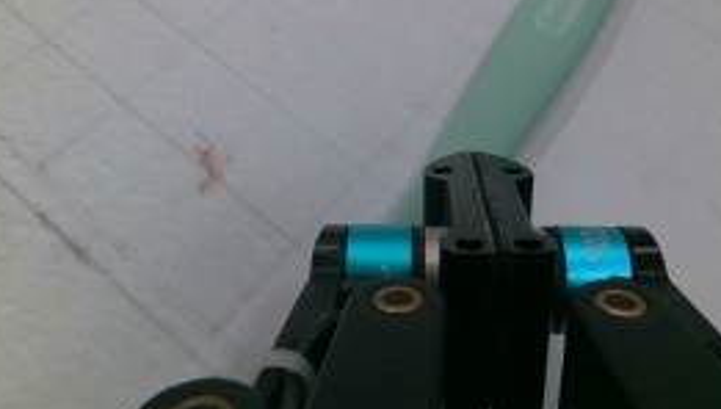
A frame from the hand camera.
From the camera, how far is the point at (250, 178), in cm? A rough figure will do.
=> 12
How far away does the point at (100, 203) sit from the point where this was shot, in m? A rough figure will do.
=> 0.12
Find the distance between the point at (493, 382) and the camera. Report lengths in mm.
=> 73
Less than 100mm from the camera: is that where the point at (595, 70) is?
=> no
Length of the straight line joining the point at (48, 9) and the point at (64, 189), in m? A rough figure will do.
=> 0.04
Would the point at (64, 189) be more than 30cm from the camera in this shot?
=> no
